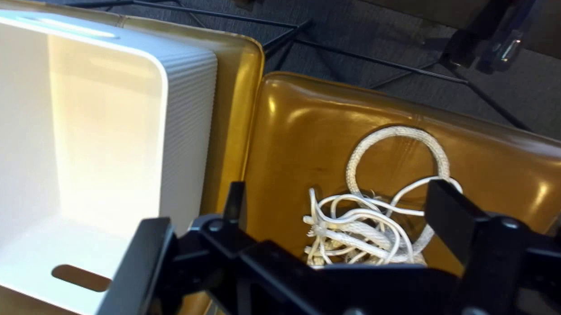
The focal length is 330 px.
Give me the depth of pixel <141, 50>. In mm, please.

It's about 305 millimetres away.

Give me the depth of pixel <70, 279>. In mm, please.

It's about 504 millimetres away.

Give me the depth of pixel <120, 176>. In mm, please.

It's about 542 millimetres away.

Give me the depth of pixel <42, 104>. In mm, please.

It's about 510 millimetres away.

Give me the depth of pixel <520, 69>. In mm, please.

It's about 1097 millimetres away.

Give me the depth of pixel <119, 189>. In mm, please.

It's about 552 millimetres away.

